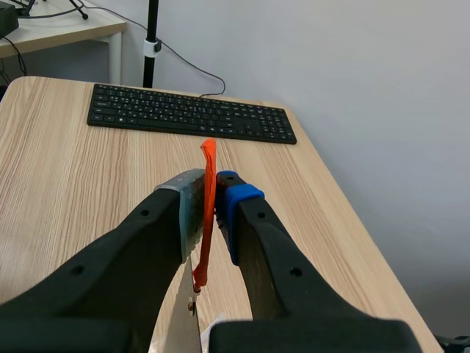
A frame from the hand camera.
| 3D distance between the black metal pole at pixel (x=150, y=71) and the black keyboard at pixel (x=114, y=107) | 16 cm |
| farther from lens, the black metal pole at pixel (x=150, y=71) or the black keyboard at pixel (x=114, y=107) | the black metal pole |
